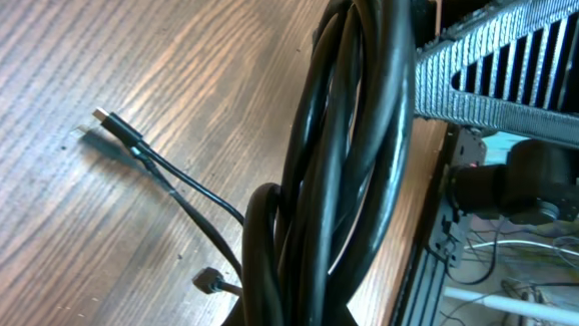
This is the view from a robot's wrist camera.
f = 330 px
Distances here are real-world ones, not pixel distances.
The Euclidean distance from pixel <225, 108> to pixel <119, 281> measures 17.3cm.
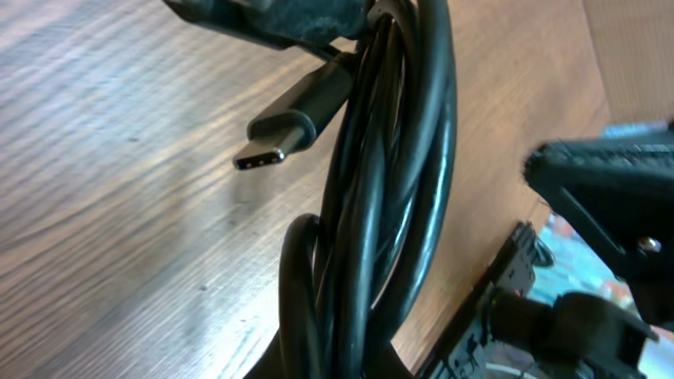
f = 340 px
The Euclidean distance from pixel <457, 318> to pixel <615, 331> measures 16.3cm.
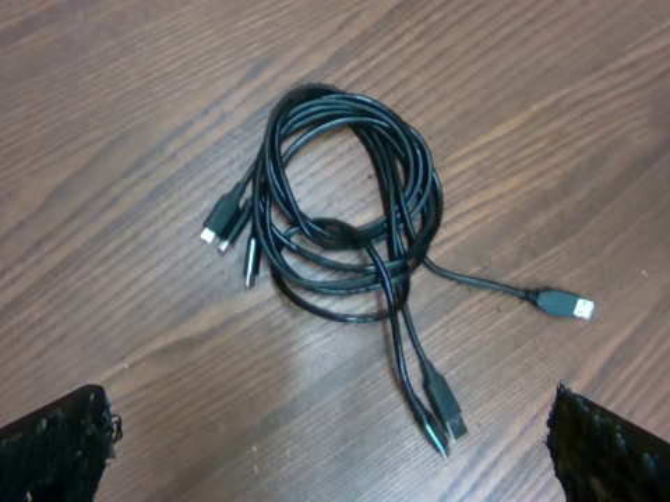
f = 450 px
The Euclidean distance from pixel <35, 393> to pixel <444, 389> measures 23.5cm.
